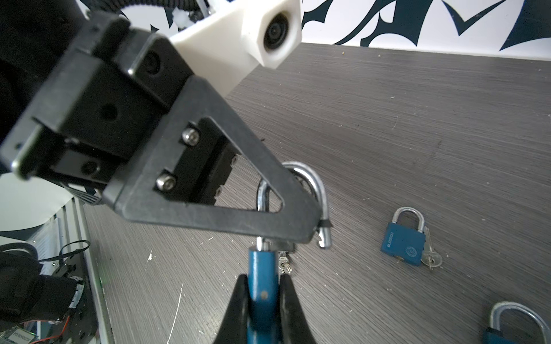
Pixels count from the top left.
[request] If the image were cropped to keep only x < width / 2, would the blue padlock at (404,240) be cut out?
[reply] yes
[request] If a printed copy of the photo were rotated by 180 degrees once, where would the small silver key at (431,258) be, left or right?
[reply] left
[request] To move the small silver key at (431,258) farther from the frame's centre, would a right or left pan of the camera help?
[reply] left
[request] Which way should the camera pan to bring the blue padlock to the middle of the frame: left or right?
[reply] right
